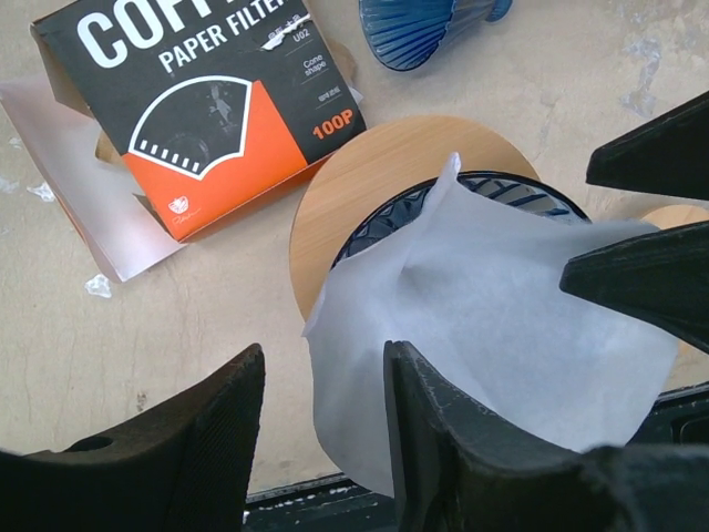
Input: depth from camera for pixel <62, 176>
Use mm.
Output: Maybe 263 millimeters.
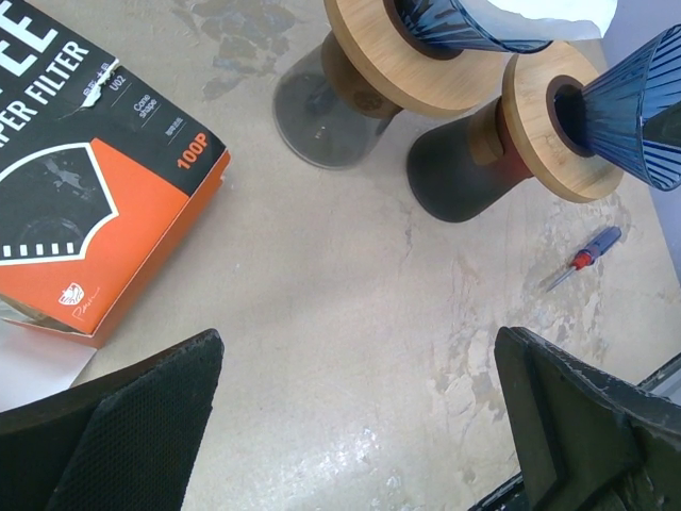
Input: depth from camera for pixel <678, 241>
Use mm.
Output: Maybe 619 millimeters.
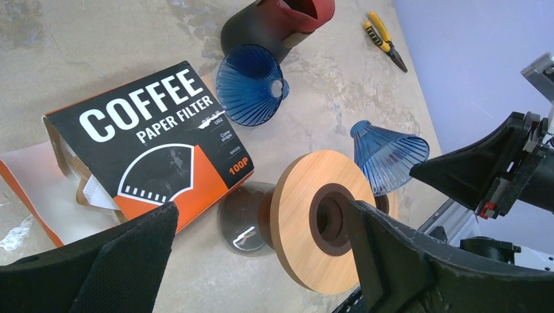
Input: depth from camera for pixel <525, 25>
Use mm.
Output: Maybe 569 millimeters.
